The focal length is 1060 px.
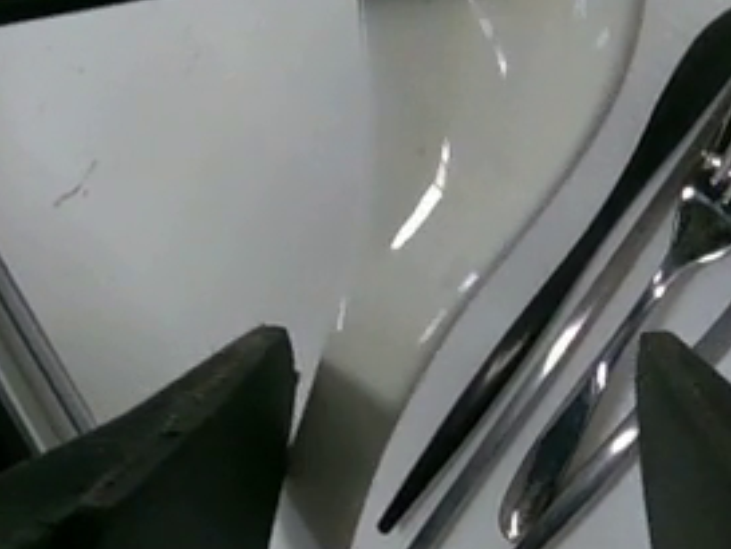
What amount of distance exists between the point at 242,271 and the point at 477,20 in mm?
300

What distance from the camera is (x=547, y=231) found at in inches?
12.22

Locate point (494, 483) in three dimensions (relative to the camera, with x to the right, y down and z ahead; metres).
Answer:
(0.040, 0.065, 0.330)

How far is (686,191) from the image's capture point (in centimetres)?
27.6

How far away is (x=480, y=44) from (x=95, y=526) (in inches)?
2.69

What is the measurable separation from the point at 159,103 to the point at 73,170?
71mm

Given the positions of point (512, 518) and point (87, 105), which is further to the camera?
point (87, 105)

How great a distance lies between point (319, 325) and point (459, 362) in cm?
6.7

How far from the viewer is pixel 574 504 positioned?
0.305 metres

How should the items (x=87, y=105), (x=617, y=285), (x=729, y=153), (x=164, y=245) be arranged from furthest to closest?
(x=87, y=105), (x=164, y=245), (x=617, y=285), (x=729, y=153)

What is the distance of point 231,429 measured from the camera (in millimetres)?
120

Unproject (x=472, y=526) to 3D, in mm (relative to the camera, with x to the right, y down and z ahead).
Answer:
(34, 80, 337)

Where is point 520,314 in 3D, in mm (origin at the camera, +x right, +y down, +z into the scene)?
(47, 12, 318)

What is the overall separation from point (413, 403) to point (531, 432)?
0.048 metres

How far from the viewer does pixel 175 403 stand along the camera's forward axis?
11.5cm

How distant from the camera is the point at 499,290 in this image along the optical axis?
0.324 meters

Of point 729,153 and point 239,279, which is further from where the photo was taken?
point 239,279

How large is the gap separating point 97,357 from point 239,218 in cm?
11.8

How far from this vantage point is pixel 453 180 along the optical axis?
0.129 metres

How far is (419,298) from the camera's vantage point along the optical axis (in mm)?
130

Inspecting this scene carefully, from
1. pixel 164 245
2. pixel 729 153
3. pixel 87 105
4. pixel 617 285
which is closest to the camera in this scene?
pixel 729 153

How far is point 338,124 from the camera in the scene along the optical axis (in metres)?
0.373

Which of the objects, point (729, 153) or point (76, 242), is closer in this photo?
point (729, 153)
